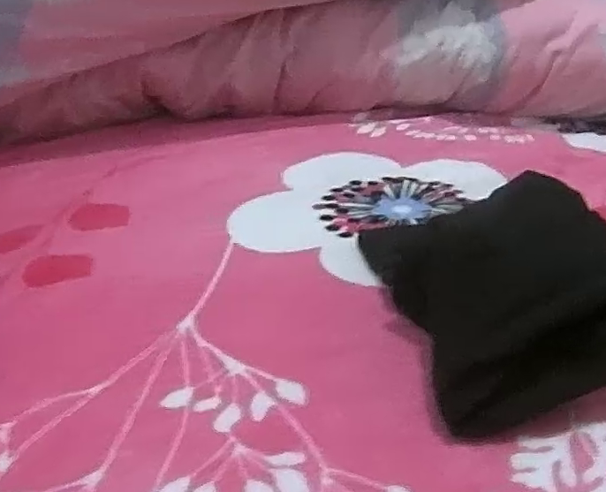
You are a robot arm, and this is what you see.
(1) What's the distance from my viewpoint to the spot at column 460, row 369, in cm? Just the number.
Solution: 27.0
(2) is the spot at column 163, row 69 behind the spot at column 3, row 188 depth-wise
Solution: Yes.
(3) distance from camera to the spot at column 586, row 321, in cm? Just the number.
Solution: 27.5
